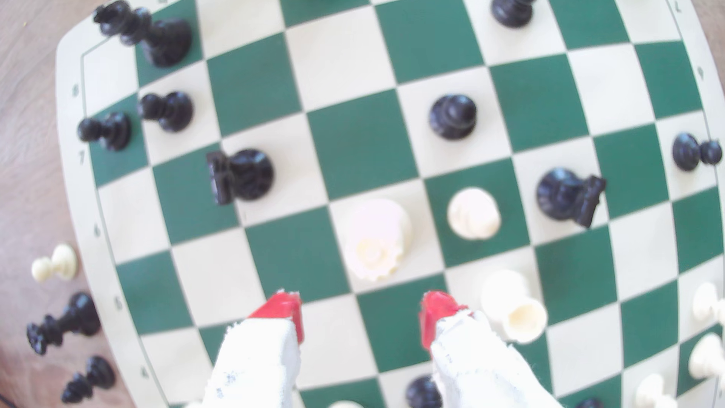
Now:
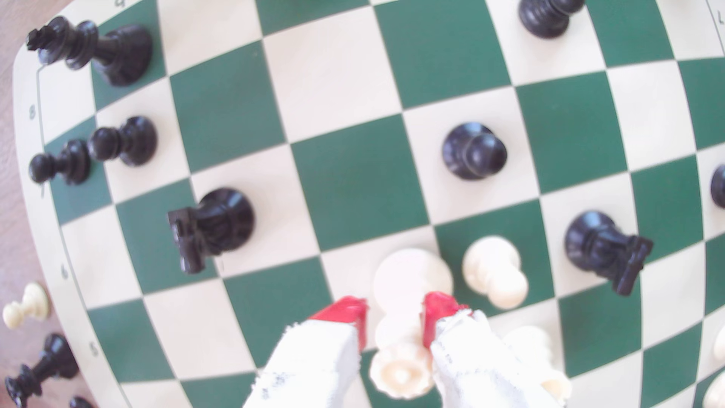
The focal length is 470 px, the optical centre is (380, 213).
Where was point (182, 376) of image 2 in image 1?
[200, 323]
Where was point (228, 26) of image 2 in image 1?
[256, 20]
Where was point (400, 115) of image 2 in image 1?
[395, 89]
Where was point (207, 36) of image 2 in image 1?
[239, 28]
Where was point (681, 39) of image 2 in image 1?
[637, 25]
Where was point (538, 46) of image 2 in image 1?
[507, 34]
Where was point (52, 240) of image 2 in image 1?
[88, 202]
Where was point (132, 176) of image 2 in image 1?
[169, 142]
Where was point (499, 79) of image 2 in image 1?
[474, 60]
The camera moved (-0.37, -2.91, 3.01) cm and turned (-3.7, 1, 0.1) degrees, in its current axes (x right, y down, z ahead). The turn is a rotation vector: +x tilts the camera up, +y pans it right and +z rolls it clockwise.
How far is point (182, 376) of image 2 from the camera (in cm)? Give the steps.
Match in image 1: (200, 323)
Lens distortion: too large to triangulate
Depth ~ 16.2 cm
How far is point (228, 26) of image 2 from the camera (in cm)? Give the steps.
Match in image 1: (256, 20)
Lens distortion: too large to triangulate
Depth ~ 14.1 cm
